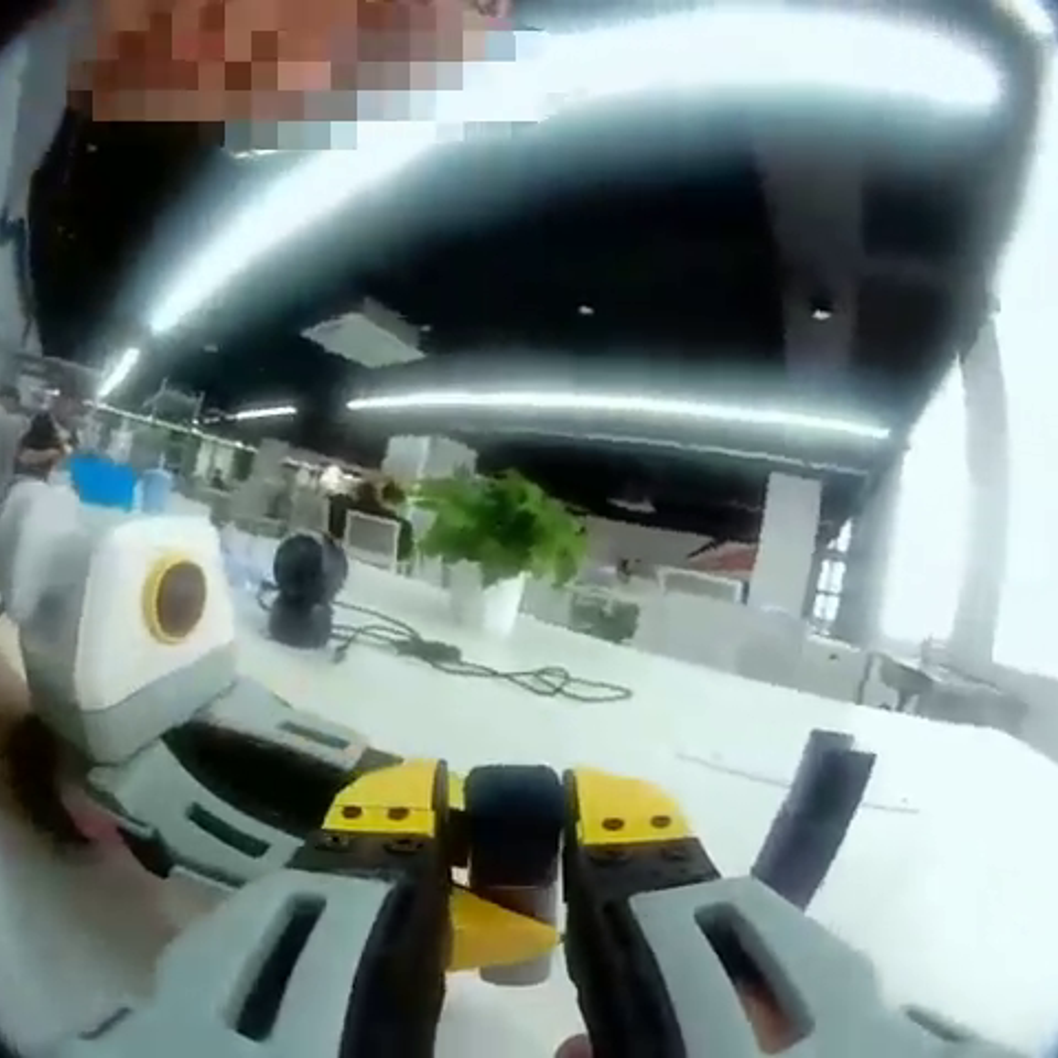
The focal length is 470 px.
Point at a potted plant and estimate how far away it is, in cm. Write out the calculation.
Position in the image: (499, 534)
Endpoints: (447, 572), (544, 492)
Span in pixels = √((544 - 447)² + (572 - 492)²) = 126 px
True span ≈ 24.3 cm
Distance = focal length · true span / span in pixels = 470 · 24.3 / 126 = 90.6 cm
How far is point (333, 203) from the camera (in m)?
2.077
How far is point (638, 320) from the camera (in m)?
2.852
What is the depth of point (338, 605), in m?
0.788
